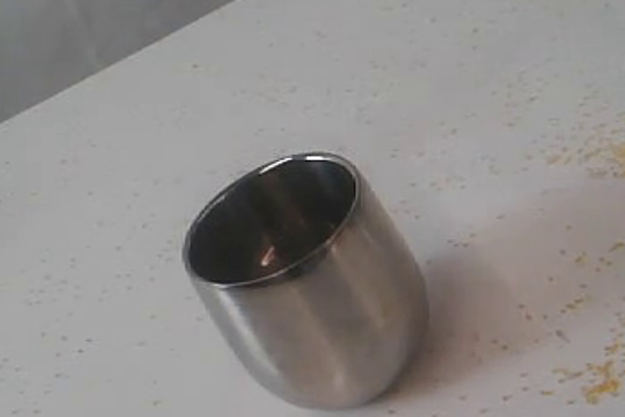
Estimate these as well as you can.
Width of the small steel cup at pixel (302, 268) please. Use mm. 68 mm
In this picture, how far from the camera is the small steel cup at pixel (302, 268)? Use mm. 277 mm
